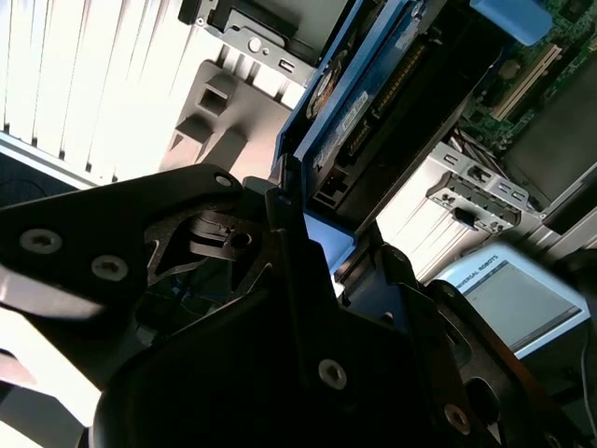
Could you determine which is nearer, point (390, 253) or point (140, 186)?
point (140, 186)

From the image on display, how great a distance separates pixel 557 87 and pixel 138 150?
518 mm

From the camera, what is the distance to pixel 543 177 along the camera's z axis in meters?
0.351

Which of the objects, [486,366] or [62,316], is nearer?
[62,316]

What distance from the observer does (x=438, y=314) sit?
0.328 feet

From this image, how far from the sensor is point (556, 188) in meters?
0.319

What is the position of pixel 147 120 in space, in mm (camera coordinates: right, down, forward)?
(-197, -133, 486)

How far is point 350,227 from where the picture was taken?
139 mm

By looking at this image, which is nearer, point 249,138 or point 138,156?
point 249,138

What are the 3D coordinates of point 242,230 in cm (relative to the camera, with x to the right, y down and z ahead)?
(-1.7, 0.3, 11.3)

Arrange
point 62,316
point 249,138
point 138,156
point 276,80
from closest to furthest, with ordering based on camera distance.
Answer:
point 62,316, point 276,80, point 249,138, point 138,156

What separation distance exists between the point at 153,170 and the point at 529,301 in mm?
590

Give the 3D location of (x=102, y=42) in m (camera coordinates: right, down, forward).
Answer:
(-0.233, -0.214, 0.436)

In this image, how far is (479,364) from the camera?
0.105 m

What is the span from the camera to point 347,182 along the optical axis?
0.132 meters

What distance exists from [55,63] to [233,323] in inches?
20.66

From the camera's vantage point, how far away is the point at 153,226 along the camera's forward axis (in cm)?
8.6

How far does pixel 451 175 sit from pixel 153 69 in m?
0.366

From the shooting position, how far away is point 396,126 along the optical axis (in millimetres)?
121

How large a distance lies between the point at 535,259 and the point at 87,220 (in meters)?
0.615

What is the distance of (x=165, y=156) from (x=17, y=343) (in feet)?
1.512

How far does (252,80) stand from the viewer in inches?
17.50

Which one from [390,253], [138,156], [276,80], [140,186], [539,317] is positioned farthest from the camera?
[539,317]
